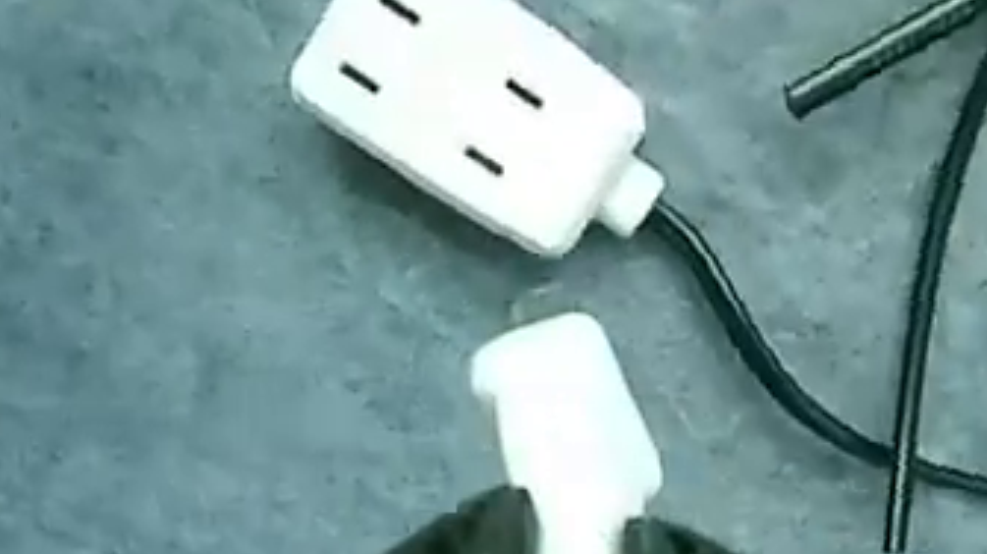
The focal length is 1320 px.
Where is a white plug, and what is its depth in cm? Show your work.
Position in the image: (425, 66)
Edge pixels: (332, 3), (645, 213)
Span in the image = sqrt((645 - 332)^2 + (213 - 3)^2) = 377 px
True span: about 5.7 cm
Depth = focal length * true span / span in the image = 1320 * 5.7 / 377 = 20.0 cm
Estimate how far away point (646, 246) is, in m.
0.224
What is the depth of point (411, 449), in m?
0.234
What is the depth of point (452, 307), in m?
0.228
